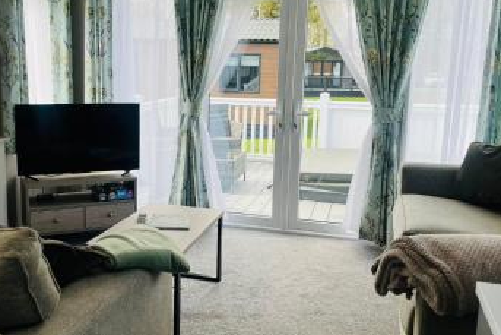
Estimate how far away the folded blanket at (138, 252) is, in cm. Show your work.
Edge pixels: (88, 245), (181, 251)
Physical span: about 31.2 cm
Span in the image = sqrt((181 - 88)^2 + (251 - 245)^2) = 93 px
Focal length: about 550 px
Depth = focal length * physical span / span in the image = 550 * 31.2 / 93 = 184.5 cm
